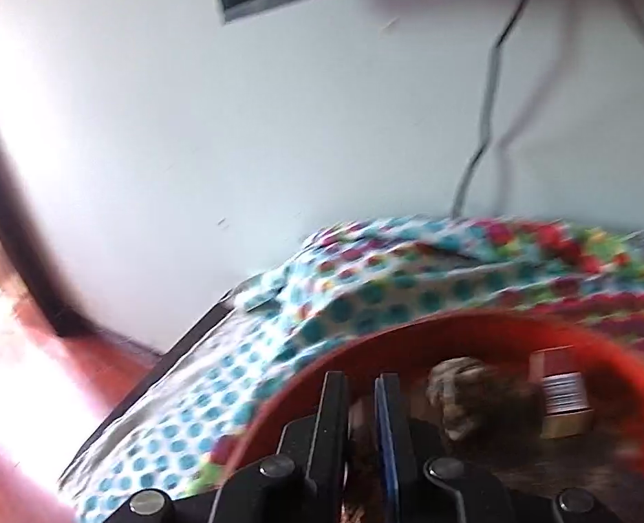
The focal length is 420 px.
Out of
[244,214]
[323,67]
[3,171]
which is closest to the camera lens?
[323,67]

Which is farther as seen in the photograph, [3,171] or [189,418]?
[3,171]

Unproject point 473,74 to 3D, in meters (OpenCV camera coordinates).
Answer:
(0.152, -0.193, 0.384)

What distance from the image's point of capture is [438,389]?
262mm

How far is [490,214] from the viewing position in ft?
1.512

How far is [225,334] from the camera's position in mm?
698

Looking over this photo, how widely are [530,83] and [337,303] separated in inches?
11.56

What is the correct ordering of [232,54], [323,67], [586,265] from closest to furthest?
[586,265] → [323,67] → [232,54]

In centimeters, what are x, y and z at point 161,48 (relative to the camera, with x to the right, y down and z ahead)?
(-26.4, -33.9, 58.3)

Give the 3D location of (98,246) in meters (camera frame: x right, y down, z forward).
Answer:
(-0.654, -0.045, 1.113)

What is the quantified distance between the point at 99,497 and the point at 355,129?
1.950 ft

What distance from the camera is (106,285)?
1.247 meters

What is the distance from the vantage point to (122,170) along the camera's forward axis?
828 mm

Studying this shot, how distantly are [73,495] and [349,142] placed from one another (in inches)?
24.60

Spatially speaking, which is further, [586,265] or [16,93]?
[16,93]

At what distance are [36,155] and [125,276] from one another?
0.497 metres

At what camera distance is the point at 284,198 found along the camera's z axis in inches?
24.43

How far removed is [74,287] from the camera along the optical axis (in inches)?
58.65

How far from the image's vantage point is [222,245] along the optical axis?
770 mm

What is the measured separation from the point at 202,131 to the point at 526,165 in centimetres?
47.9

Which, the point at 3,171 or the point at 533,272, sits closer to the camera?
the point at 533,272

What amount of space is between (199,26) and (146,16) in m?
0.129

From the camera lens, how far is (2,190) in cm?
147.7
